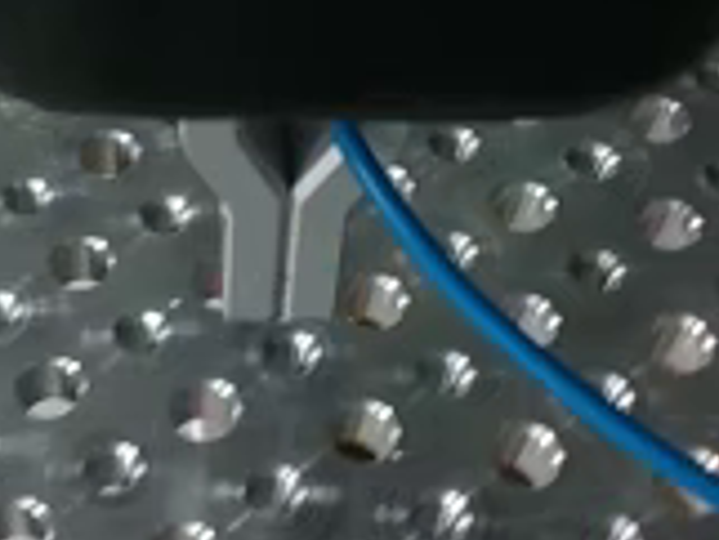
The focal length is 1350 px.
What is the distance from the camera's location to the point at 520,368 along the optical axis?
182 mm

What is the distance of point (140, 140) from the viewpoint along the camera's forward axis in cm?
19.6

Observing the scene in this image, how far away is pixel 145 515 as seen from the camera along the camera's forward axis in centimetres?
16.2

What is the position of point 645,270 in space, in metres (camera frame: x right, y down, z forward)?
(0.039, 0.000, 0.194)

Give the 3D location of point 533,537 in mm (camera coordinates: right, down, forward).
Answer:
(20, 32, 168)

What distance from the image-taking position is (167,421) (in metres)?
0.17

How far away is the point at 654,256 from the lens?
0.20 metres

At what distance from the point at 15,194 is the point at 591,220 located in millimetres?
82

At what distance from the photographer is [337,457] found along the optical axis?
0.17 metres

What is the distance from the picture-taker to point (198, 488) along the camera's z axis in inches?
6.51

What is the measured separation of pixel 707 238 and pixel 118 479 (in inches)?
3.54

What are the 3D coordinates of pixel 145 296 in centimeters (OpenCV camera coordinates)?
(-2.9, 0.4, 18.0)

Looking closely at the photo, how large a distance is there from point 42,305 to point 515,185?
71 millimetres

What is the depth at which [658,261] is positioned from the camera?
0.20m

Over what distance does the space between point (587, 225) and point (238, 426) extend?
2.36 inches

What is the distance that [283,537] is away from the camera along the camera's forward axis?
163 millimetres

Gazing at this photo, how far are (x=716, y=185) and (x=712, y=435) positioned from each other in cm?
4.2

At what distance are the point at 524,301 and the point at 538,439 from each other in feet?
0.07
